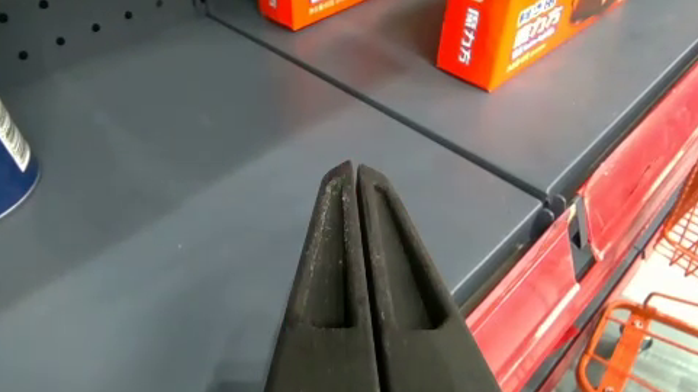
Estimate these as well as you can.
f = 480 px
Judging by eye, the spot at (140, 221) is 9 inches from the camera.
The vector from the spot at (542, 153) to the spot at (555, 259) has a length of 2 inches.
The straight-line distance between the spot at (600, 3) and the spot at (690, 304) is 39 inches.
The camera's distance to the spot at (690, 304) is greater than its distance to the spot at (542, 153) by 33 inches.
The spot at (66, 344) has a depth from the camera of 7 inches.
A string stretched from the spot at (66, 344) to the spot at (95, 185) would measure 3 inches.
The estimated depth of the spot at (555, 259) from the camera is 9 inches.
The spot at (95, 185) appears at a camera distance of 9 inches.
